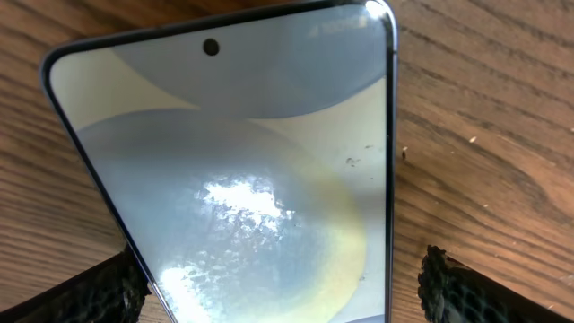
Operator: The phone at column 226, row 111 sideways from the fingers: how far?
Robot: 0.5 in left.
